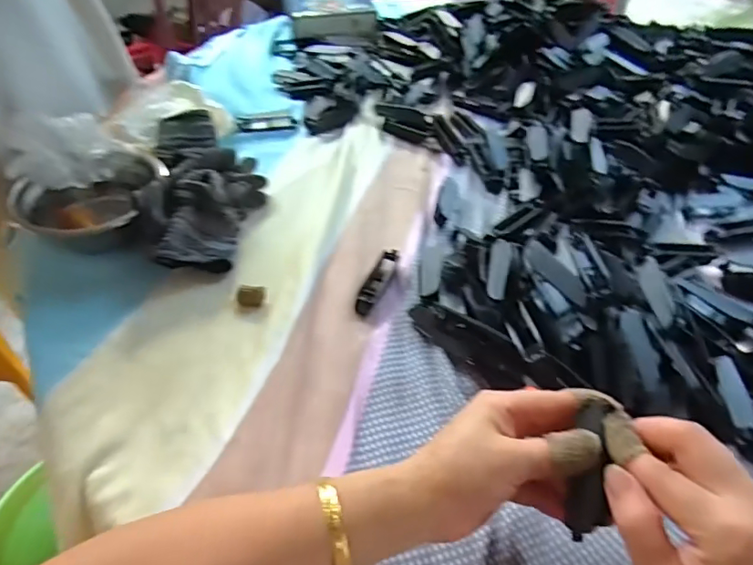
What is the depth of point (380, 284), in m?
0.456
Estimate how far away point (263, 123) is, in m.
0.639
